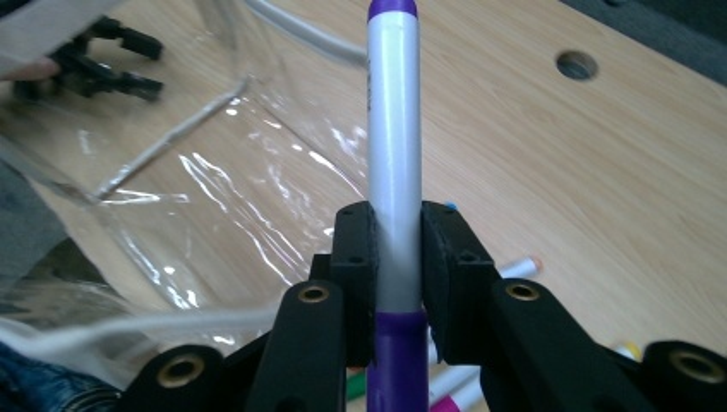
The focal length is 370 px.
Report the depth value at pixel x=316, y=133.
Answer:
Roughly 0.390 m.
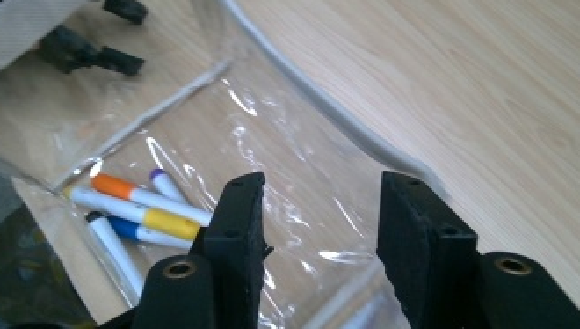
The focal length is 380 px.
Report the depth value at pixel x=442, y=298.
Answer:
Roughly 0.073 m.
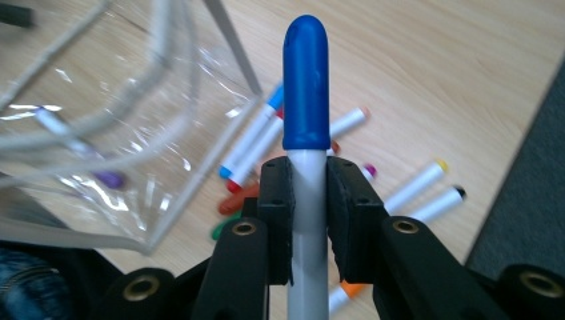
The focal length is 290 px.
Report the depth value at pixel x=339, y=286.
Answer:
Roughly 0.265 m.
